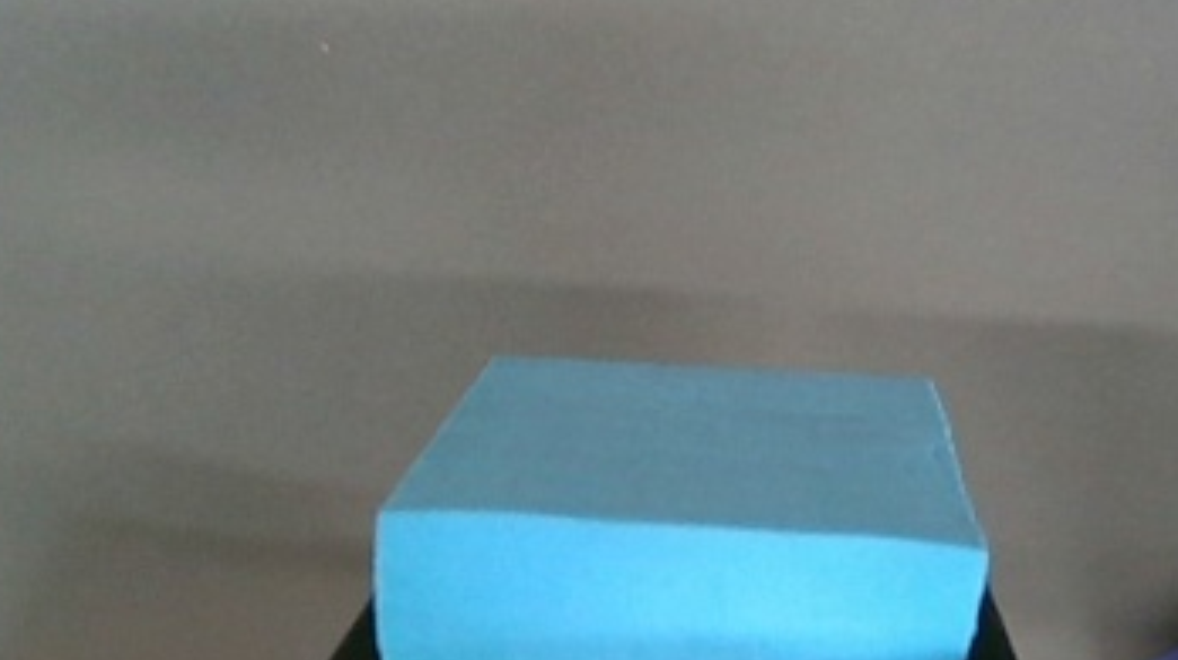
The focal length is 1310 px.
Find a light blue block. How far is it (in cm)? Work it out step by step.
Pixel: (682, 594)
Endpoints: (383, 654), (958, 659)
Size in pixels = √((958 - 383)² + (659 - 654)²) = 575 px
Physical size ≈ 5.5 cm
Distance from the camera = focal length × physical size / size in pixels = 1310 × 5.5 / 575 = 12.5 cm
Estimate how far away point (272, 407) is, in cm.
27.4
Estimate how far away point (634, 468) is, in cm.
13.7
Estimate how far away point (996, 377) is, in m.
0.26
